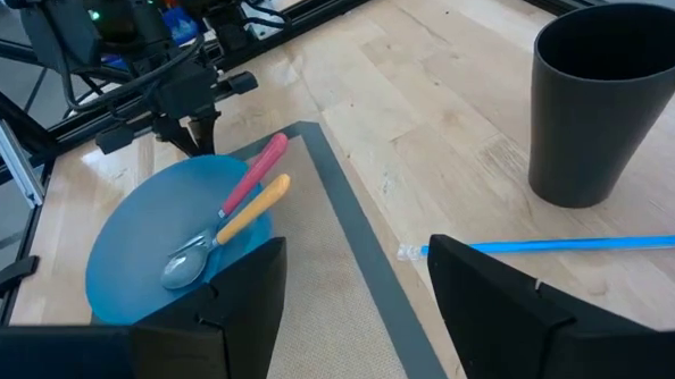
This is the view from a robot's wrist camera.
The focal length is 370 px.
Question: how far from the utensil @ (184, 268) are the gripper tips right now
In centimeters, please. Digits only.
Answer: 28.7

Question: How should I move, left or right, to get my gripper in line with the blue handle?
Answer: right

Question: How far forward of the tool tip is the blue handle, along the tool axis? In centimeters, please. Digits only.
Answer: 13.1

